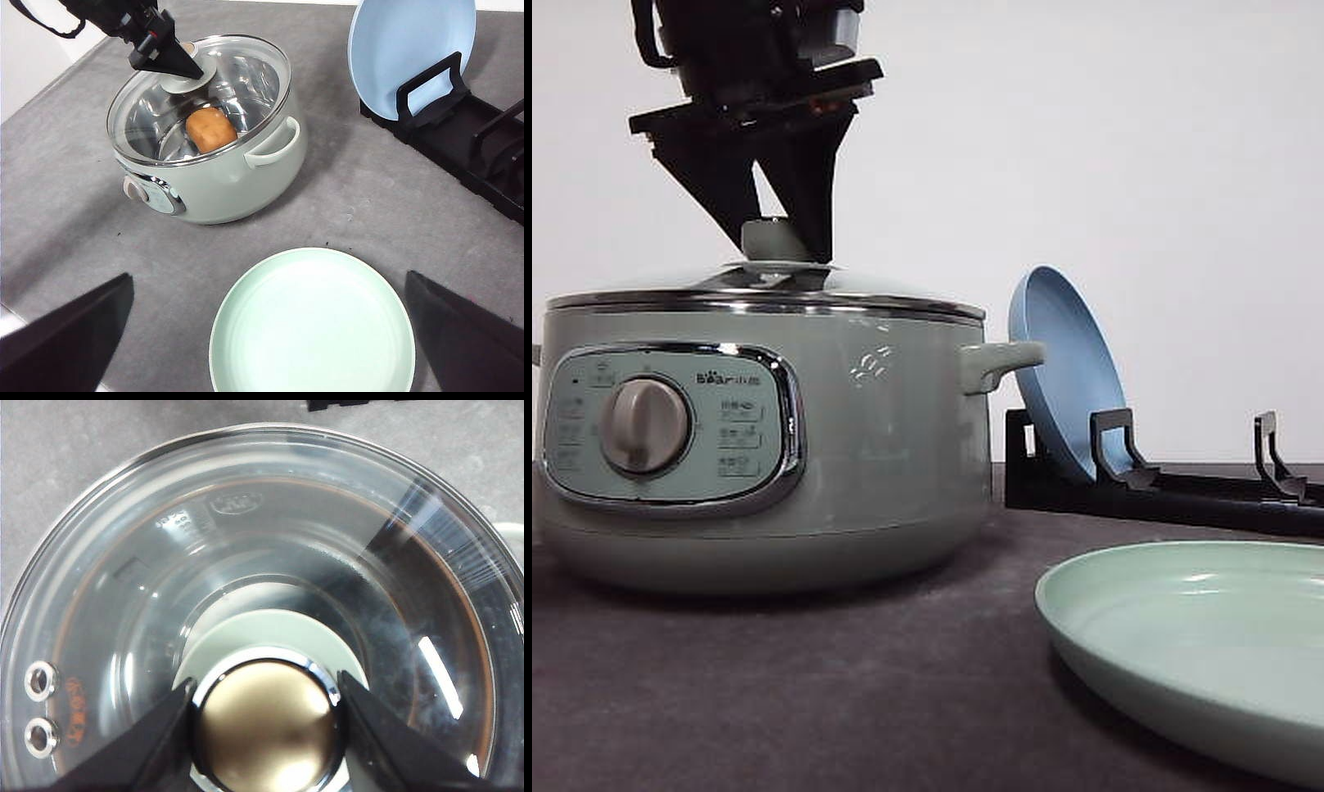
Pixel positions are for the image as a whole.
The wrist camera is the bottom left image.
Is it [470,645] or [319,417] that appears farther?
[319,417]

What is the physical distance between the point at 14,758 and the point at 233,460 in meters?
0.166

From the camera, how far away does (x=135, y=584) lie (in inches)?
7.77

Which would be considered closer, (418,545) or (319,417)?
(418,545)

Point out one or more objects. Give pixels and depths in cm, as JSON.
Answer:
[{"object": "lid knob", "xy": [268, 725], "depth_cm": 10.0}]

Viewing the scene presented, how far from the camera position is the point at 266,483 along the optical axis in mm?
180

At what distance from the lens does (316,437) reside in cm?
16.8

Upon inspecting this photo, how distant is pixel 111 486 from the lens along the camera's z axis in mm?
167

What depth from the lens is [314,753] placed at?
0.099m

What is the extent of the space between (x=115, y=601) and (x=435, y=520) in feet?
0.529

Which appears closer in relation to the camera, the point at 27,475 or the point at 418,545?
the point at 418,545

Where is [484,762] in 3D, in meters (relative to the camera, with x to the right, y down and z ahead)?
(0.096, 0.076, 0.169)

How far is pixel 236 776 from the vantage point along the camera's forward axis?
0.324 feet

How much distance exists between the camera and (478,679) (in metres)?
0.176

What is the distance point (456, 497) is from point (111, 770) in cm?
16.4

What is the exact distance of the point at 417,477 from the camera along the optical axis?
0.548ft

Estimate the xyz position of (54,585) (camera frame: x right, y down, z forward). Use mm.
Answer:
(-98, -5, 170)

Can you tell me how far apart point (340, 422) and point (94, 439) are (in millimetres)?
207
